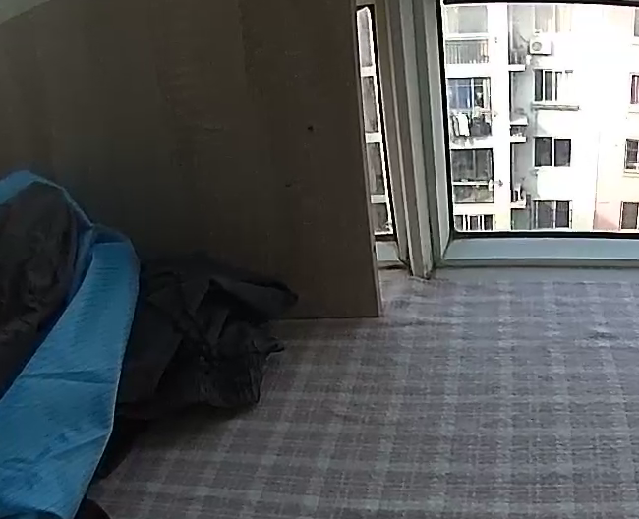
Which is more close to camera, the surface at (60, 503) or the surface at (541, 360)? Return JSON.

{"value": "surface at (60, 503)"}

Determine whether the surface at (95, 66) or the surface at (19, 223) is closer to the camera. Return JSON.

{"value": "surface at (19, 223)"}

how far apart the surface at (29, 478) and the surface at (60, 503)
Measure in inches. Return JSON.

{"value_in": 1.3}

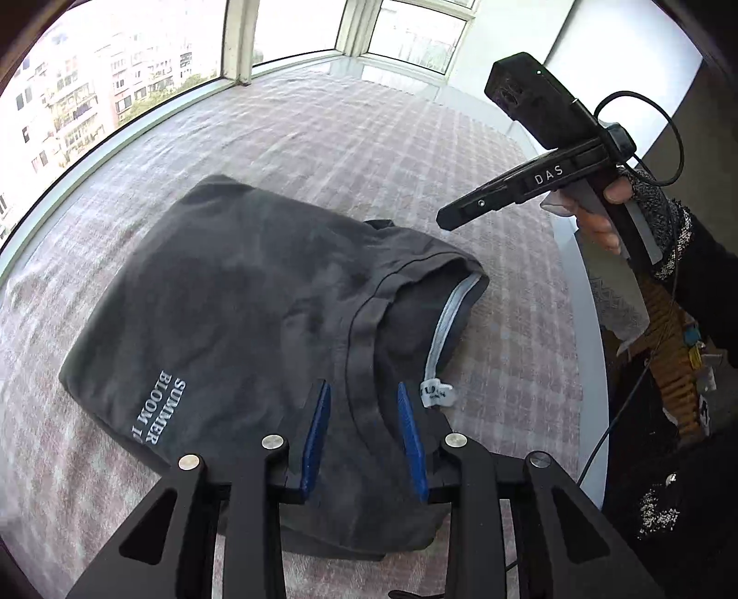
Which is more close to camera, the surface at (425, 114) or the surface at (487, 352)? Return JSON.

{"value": "surface at (487, 352)"}

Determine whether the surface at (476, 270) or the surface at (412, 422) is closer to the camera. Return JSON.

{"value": "surface at (412, 422)"}

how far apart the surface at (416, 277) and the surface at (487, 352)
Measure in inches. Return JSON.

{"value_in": 4.1}

